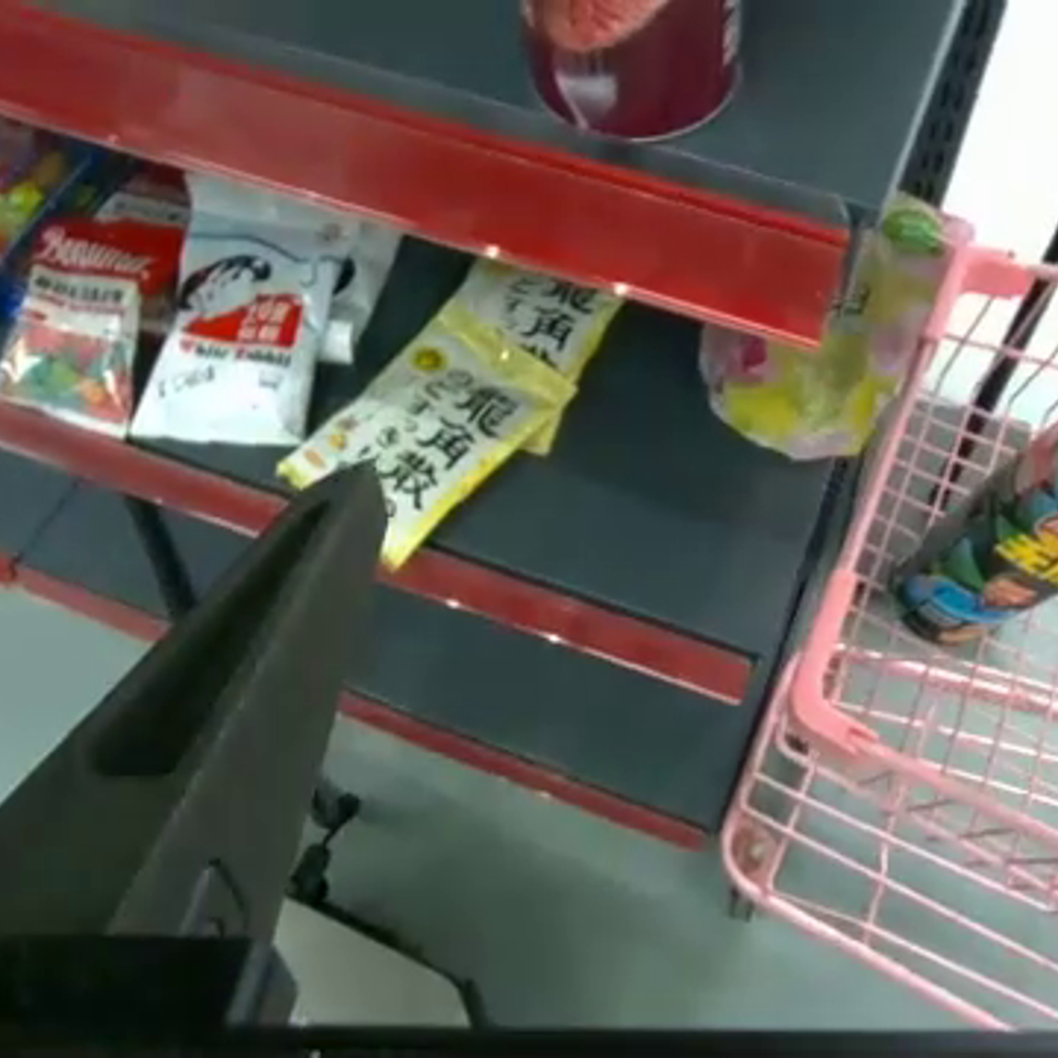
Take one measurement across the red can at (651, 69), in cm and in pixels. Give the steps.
True size ≈ 5.9 cm
Edges: (533, 69), (736, 69)
Apparent size = 736 − 533 = 203 px
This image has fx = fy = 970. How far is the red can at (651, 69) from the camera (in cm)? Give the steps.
Distance from the camera = focal length × true size ÷ apparent size = 970 × 5.9 ÷ 203 = 28.2 cm
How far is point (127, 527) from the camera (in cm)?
114.7
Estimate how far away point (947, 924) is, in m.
1.05
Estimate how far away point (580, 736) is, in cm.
103.5
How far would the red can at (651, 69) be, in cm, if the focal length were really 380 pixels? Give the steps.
Distance from the camera = focal length × true size ÷ apparent size = 380 × 5.9 ÷ 203 = 11.0 cm
